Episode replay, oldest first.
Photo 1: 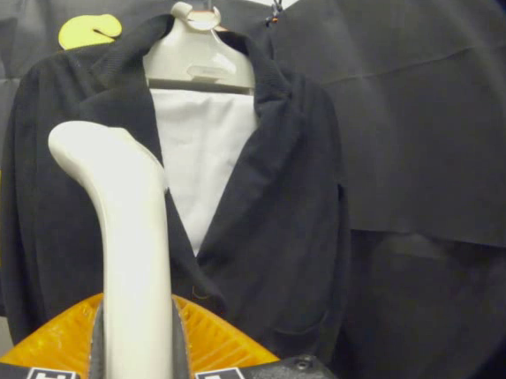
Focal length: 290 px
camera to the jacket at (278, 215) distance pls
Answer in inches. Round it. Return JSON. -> {"estimate_in": 12}
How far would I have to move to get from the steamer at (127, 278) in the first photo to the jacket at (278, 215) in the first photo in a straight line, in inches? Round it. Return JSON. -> {"estimate_in": 9}
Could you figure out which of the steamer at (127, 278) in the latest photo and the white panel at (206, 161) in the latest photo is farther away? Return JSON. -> {"estimate": "white panel"}
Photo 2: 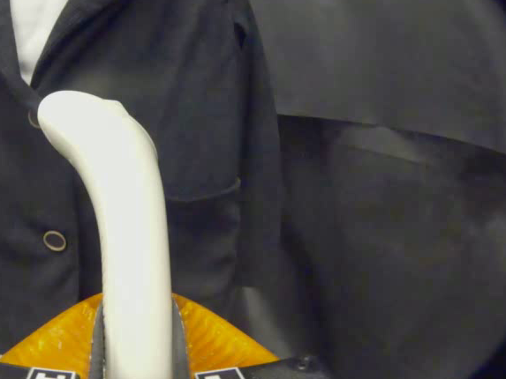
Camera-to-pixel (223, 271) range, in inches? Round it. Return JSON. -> {"estimate_in": 12}
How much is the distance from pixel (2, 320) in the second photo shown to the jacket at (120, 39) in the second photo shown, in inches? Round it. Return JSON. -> {"estimate_in": 14}
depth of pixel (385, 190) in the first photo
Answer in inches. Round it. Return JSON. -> {"estimate_in": 22}
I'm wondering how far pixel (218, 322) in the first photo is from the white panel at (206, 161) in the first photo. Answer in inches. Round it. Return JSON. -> {"estimate_in": 8}
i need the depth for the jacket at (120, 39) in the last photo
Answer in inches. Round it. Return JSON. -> {"estimate_in": 7}
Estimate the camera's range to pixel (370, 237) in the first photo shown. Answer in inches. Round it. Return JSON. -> {"estimate_in": 23}
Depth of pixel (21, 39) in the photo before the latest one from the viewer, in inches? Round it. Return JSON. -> {"estimate_in": 18}
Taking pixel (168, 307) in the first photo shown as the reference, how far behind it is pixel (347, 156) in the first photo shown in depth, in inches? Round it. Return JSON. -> {"estimate_in": 21}
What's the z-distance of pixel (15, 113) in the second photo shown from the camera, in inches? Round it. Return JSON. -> {"estimate_in": 6}
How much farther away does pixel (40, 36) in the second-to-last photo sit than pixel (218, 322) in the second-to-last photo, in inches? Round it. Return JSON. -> {"estimate_in": 15}
